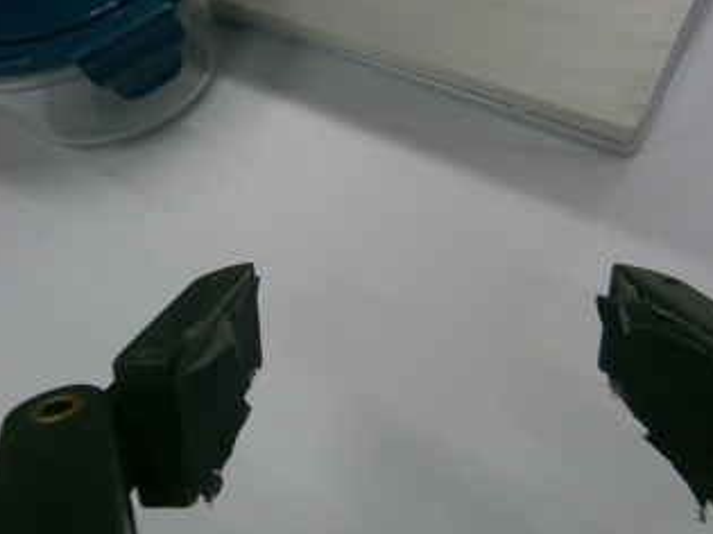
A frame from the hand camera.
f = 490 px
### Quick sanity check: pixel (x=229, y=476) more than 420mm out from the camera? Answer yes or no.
no

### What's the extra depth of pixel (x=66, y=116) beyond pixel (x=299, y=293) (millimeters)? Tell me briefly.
Pixel (x=66, y=116) sits 50mm further back.

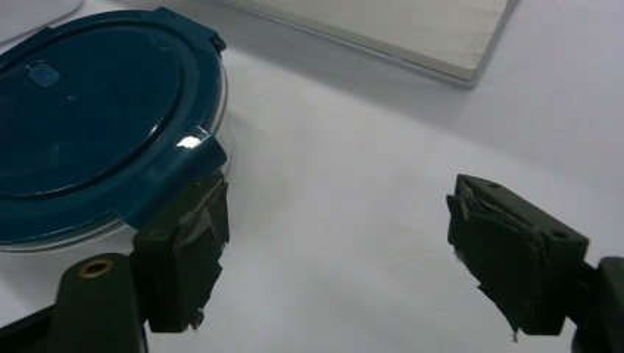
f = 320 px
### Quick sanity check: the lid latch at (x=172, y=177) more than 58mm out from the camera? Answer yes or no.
yes

